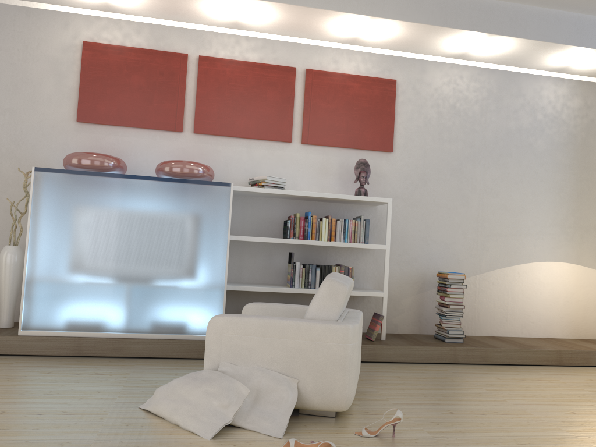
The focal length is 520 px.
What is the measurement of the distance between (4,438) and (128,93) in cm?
348

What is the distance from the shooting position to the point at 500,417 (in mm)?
3333

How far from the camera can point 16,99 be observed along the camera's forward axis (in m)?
4.93

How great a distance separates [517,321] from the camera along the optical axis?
5806 millimetres

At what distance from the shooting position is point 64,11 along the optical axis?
504 cm

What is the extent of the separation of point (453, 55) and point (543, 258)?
2.51 metres

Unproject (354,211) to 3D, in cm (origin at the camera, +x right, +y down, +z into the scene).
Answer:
(61, -13, 550)

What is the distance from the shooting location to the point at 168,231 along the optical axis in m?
4.48

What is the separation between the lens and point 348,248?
5475 millimetres

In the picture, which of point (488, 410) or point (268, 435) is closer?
point (268, 435)

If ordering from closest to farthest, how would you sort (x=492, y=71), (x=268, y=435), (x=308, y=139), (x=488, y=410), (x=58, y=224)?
(x=268, y=435) → (x=488, y=410) → (x=58, y=224) → (x=308, y=139) → (x=492, y=71)

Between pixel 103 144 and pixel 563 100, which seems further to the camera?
pixel 563 100

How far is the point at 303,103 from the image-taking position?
17.9ft

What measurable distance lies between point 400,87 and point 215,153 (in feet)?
7.08

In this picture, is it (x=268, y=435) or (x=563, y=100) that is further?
(x=563, y=100)

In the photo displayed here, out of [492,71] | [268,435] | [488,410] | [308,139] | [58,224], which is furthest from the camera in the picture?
[492,71]

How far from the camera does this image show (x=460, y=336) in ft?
16.9

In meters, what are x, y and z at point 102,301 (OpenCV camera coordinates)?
(-1.65, 0.66, 4.36)

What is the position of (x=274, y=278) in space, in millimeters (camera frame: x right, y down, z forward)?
(-243, 567, 5319)

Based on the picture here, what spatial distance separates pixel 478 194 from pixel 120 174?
12.4 feet

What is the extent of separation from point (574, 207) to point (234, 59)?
13.8 ft

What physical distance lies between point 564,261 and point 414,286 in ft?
6.09

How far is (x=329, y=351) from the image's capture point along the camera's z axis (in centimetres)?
303
